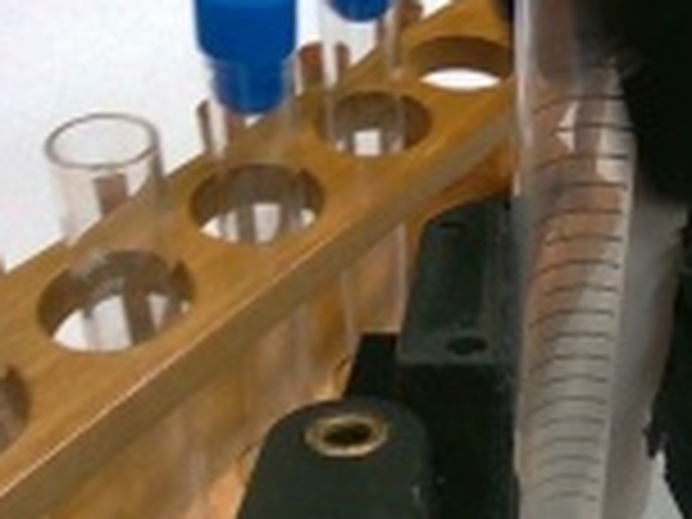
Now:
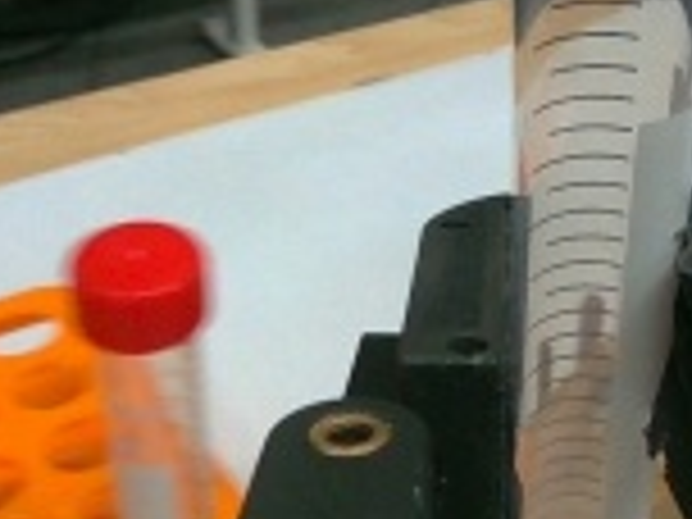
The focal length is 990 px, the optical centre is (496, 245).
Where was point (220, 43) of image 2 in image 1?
out of view
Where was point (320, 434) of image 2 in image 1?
on the gripper
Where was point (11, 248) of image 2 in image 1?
out of view
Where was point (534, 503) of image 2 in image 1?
moved
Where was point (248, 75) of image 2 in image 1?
out of view
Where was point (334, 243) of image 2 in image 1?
out of view
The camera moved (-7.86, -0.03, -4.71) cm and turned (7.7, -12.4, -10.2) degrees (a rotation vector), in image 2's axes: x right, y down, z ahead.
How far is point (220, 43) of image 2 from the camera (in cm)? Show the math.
Same point in image 1: out of view, so can't triangulate
Depth ≈ 189.0 cm
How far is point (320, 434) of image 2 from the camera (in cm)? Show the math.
Same point in image 1: it moves with the camera, so can't triangulate
Depth ≈ 7.1 cm
